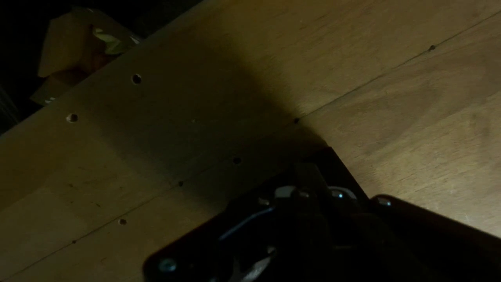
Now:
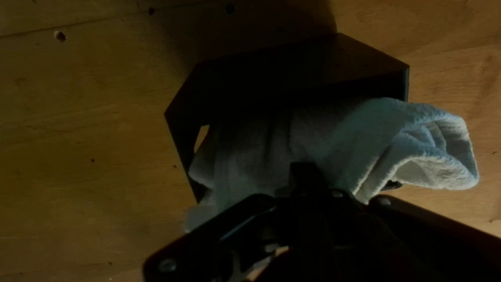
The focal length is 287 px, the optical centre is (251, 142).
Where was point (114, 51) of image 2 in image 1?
[162, 218]
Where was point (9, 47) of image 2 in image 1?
[90, 241]
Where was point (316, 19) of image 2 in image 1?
[307, 143]
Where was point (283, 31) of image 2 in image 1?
[285, 160]
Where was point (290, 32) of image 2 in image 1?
[290, 159]
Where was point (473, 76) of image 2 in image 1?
[466, 133]
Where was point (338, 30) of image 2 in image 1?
[328, 144]
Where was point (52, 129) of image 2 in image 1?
out of view
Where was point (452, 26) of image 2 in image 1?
[425, 106]
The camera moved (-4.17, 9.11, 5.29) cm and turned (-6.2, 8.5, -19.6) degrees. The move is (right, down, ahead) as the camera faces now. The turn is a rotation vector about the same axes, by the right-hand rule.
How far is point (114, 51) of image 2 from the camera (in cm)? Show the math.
Match in image 1: (162, 218)
Lens distortion: small
With the camera's turn undone = (162, 218) rotated by (6.2, -8.5, 19.6) degrees = (99, 147)
Disparity in y = 147 - 51 = 96 px
Pixels from centre = 147 - 142 = 5 px
Depth = (focal length * move down - pixels from centre * move ahead) / disparity = (287 * 9.11 - 5 * 5.29) / 96 = (2614.57 - 26.45) / 96 = 2588.12 / 96 = 27.0 cm
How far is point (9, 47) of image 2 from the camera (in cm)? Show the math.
Match in image 1: (90, 241)
Lens distortion: small
With the camera's turn undone = (90, 241) rotated by (6.2, -8.5, 19.6) degrees = (12, 145)
Disparity in y = 145 - 47 = 98 px
Pixels from centre = 145 - 142 = 3 px
Depth = (focal length * move down - pixels from centre * move ahead) / disparity = (287 * 9.11 - 3 * 5.29) / 98 = (2614.57 - 15.87) / 98 = 2598.7 / 98 = 26.5 cm
